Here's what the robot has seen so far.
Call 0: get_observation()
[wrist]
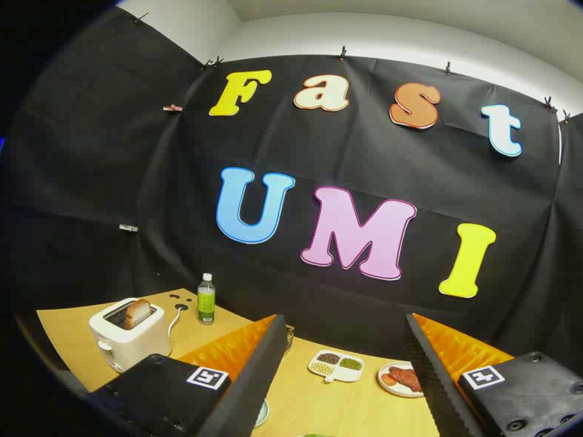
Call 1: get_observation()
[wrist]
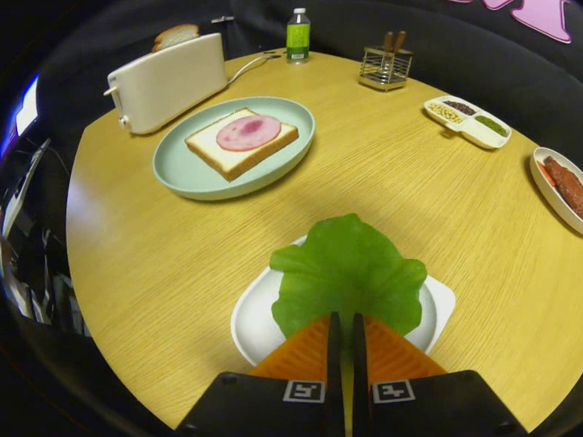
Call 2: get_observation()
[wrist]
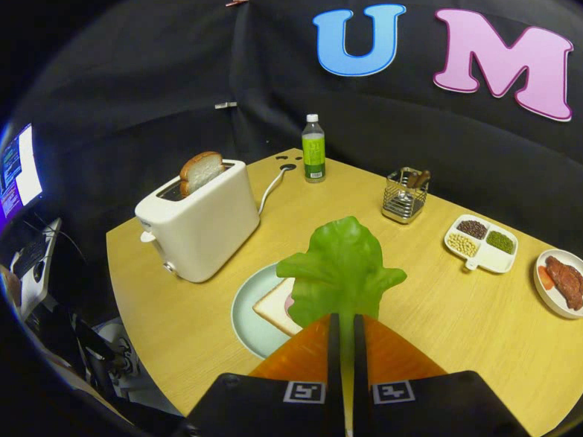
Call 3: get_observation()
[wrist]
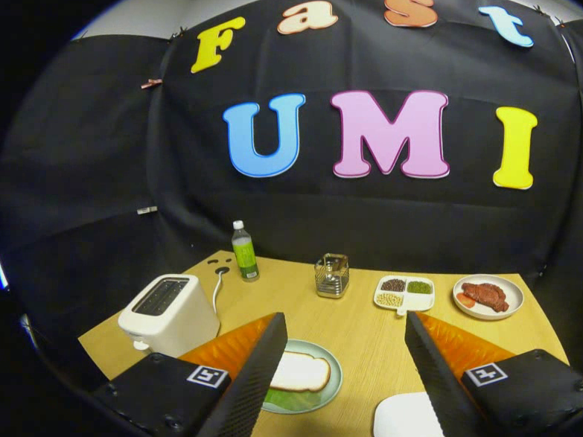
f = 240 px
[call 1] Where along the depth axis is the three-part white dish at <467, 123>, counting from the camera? 0.295 m
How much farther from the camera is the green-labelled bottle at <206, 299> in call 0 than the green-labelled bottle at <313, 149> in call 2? 0.136 m
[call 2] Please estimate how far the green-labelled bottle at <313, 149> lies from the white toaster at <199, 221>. 0.376 m
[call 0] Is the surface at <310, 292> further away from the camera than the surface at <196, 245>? No
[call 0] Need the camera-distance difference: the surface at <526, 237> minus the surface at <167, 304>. -0.236 m
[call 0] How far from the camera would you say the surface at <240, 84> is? 1.050 m
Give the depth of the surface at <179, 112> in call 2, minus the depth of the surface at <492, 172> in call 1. 0.660 m
